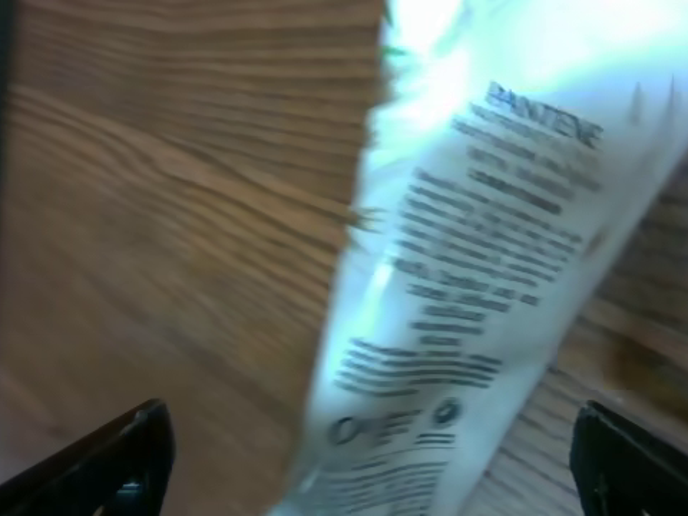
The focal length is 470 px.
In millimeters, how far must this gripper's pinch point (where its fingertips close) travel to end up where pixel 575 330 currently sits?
58

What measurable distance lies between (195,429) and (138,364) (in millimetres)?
44

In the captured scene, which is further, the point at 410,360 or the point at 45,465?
the point at 410,360

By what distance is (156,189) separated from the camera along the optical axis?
0.202 meters

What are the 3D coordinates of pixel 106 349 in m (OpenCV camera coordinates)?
(-0.114, 0.044, 0.230)

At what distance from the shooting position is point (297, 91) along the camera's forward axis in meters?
0.157

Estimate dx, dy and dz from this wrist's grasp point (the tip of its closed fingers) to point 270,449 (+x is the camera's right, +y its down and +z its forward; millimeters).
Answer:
(-32, 36, 78)

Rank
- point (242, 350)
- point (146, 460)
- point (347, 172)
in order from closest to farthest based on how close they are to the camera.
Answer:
1. point (146, 460)
2. point (347, 172)
3. point (242, 350)

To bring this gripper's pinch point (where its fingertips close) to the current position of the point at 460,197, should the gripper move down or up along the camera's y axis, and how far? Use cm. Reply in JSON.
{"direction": "up", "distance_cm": 4.5}

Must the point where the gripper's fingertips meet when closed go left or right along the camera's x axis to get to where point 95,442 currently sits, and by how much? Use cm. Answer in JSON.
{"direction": "left", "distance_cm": 4.4}

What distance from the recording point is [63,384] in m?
0.254

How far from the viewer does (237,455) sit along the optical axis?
0.183 metres

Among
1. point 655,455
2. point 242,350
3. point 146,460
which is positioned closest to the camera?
point 655,455

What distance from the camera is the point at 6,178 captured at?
27.8 centimetres

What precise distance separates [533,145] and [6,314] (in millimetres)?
317

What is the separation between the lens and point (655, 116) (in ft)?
0.289

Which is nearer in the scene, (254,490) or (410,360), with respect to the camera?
(410,360)

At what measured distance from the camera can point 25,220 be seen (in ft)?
0.882

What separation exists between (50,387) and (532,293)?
0.268 meters

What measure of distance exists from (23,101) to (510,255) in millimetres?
284

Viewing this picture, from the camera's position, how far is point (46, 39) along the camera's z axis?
0.806 ft

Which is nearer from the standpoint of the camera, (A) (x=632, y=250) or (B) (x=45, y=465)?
(B) (x=45, y=465)

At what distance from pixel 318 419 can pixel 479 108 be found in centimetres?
6.6

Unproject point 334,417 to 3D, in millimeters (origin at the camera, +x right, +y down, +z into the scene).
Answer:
(-2, 32, 92)

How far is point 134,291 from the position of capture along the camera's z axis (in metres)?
0.215

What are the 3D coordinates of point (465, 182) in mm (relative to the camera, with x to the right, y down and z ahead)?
(22, -13, 82)

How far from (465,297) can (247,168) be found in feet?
0.356
